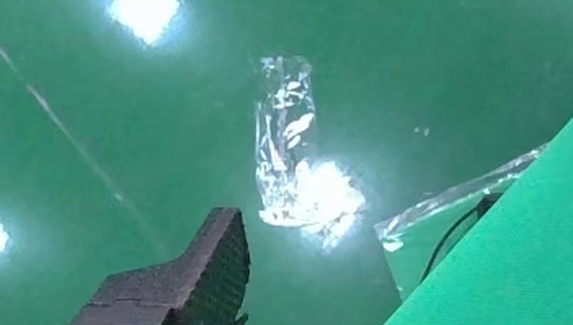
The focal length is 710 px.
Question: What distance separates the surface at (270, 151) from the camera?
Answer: 37.3cm

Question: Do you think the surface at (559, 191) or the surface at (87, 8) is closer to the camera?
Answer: the surface at (559, 191)

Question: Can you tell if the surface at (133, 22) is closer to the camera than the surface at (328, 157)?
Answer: no

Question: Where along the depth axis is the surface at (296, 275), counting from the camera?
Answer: 35.0cm

